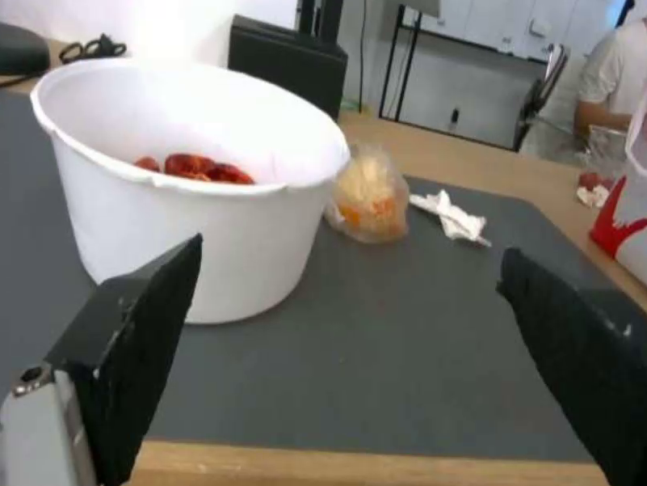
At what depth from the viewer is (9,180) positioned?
1.148 feet

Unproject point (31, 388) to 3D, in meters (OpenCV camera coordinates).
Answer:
(-0.055, 0.021, 0.072)

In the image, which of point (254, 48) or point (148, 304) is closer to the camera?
point (148, 304)

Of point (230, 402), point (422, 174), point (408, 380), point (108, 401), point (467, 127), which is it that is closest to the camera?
point (108, 401)

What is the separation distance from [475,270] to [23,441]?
0.423 m

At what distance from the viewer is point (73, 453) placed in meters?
0.065

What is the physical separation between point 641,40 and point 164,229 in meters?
2.443

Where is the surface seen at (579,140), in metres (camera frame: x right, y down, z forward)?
(1.291, -0.387, 1.979)

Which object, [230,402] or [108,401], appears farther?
[230,402]

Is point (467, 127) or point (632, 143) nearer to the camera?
point (632, 143)

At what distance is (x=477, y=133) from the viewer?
3.347 m

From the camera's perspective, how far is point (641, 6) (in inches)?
113.69

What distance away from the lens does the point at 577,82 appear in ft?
6.976

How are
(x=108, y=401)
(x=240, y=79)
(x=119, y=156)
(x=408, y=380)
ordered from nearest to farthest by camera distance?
1. (x=108, y=401)
2. (x=408, y=380)
3. (x=119, y=156)
4. (x=240, y=79)

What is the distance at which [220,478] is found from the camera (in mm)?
212

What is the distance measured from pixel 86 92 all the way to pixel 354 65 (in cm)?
286.3

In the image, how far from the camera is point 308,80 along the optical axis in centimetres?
67.0

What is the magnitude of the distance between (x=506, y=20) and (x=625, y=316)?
3280 mm

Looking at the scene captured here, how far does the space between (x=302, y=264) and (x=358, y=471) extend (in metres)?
0.132

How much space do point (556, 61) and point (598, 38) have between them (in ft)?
3.896

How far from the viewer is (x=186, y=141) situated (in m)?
0.395

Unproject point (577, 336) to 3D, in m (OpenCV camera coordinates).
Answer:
(0.058, 0.016, 0.089)

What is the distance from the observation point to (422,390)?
0.932ft
